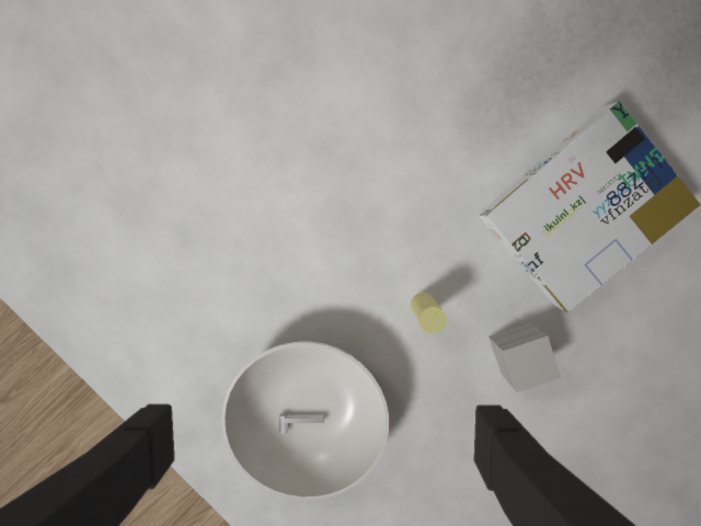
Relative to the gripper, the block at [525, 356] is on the right.
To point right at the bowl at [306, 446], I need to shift 3.7 cm to the left and 15.9 cm down.
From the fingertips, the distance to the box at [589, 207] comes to 32.6 cm.
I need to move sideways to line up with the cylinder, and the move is 7.2 cm to the right.
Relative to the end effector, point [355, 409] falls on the right.
